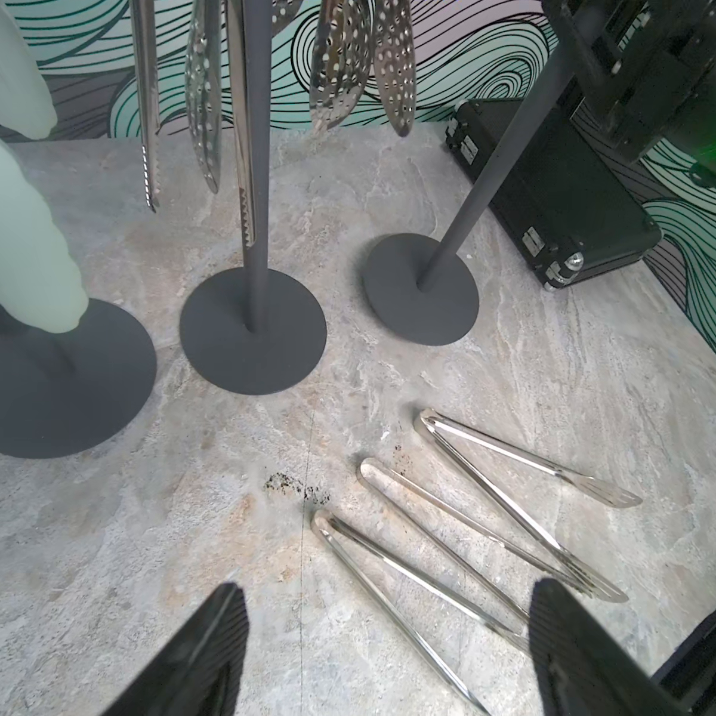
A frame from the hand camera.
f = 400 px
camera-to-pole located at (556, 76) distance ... 0.27 m
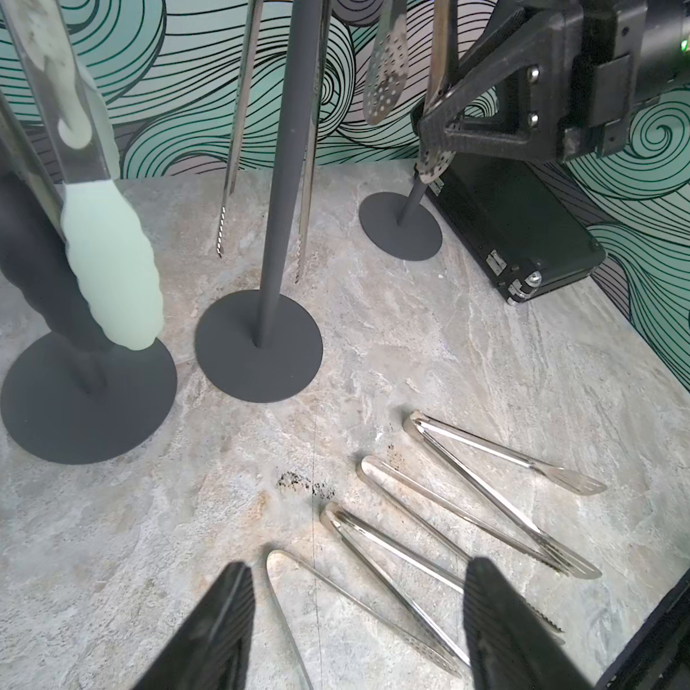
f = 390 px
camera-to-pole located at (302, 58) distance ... 0.21 m
